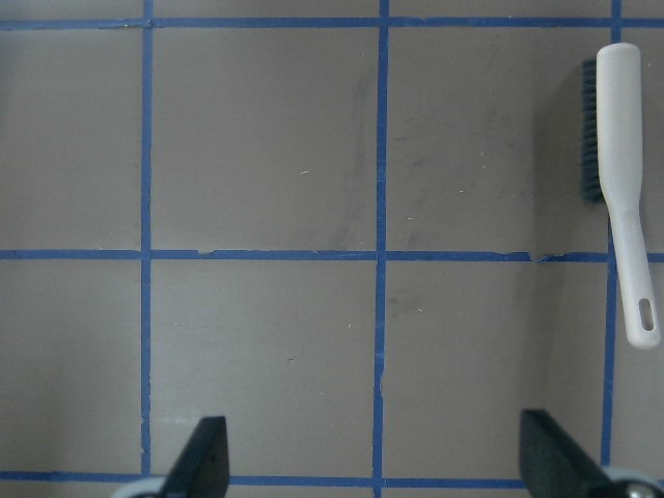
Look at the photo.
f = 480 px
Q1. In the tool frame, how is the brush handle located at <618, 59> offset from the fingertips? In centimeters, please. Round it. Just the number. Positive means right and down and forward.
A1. (+24, -20, +30)

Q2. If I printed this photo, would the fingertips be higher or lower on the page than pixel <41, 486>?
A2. Higher.

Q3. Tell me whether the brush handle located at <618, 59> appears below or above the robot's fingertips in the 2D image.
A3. Above.

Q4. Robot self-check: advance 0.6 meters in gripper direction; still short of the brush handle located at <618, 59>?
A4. Nope.

